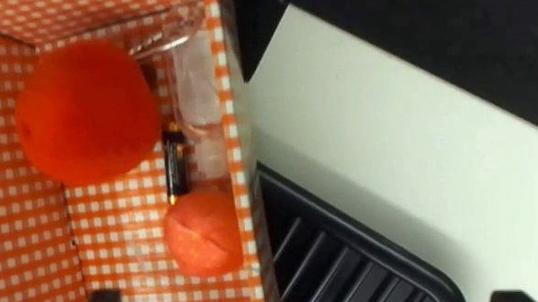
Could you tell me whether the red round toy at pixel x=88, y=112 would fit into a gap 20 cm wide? Yes
